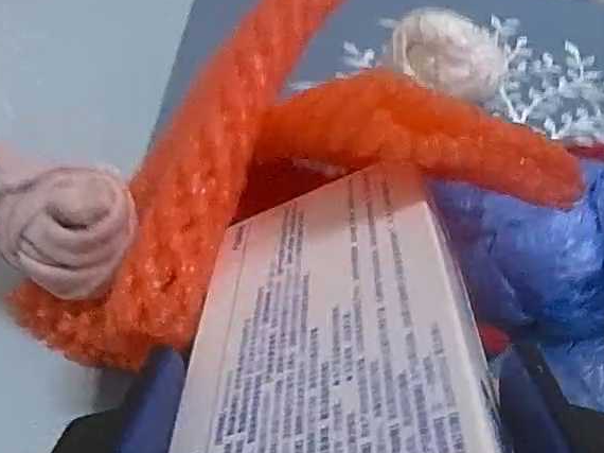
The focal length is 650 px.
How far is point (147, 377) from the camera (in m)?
0.10
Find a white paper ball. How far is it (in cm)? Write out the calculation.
Pixel: (449, 51)
Edges: (393, 29), (504, 76)
Apparent size = sqrt((504 - 393)^2 + (76 - 29)^2) = 121 px
Actual size: about 5.7 cm
Depth = focal length * actual size / apparent size = 650 * 5.7 / 121 = 30.6 cm
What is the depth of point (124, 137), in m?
0.28
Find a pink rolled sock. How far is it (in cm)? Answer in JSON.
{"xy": [68, 231], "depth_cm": 16.1}
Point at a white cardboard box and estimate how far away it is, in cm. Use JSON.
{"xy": [343, 396], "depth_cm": 9.8}
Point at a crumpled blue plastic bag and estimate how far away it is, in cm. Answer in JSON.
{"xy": [587, 268], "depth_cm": 18.4}
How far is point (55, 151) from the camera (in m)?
0.27
